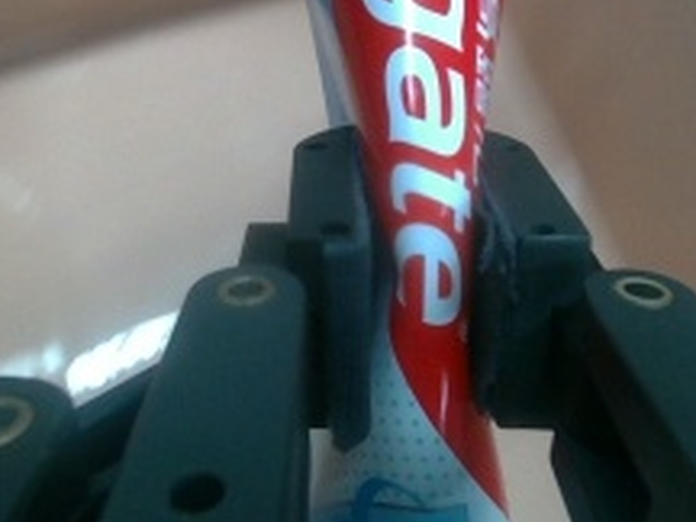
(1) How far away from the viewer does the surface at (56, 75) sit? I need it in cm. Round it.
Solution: Its depth is about 20 centimeters.
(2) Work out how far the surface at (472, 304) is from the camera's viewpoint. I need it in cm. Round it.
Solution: About 9 centimeters from the camera.
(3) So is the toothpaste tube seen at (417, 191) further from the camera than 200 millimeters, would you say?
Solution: No
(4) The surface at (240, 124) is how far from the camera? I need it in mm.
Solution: It's about 203 millimeters away.
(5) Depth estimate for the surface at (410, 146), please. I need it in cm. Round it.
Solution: The surface at (410, 146) sits about 9 centimeters away.
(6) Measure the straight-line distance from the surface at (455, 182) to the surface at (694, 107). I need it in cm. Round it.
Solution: It comes to 10 centimeters.
